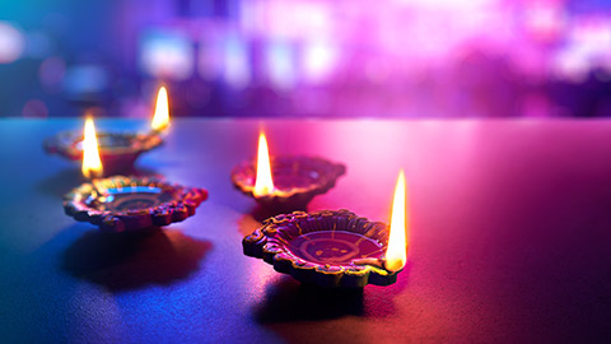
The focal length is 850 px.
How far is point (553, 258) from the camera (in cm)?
41.9
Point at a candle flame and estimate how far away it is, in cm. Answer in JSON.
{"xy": [397, 228], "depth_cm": 35.8}
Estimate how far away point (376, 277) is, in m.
0.354
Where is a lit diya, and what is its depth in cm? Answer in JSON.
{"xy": [335, 245], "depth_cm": 40.2}
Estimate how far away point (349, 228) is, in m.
0.416
